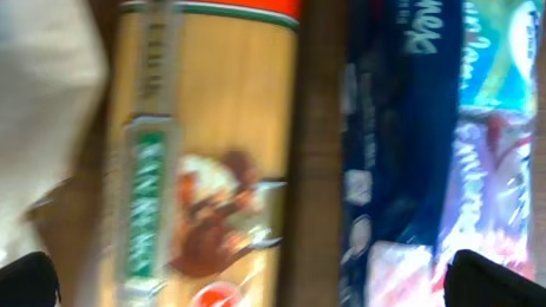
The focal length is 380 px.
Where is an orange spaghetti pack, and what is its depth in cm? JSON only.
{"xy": [197, 170], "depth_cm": 17.1}
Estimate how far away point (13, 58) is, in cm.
18.6
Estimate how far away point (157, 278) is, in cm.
16.9
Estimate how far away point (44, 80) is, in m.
0.185
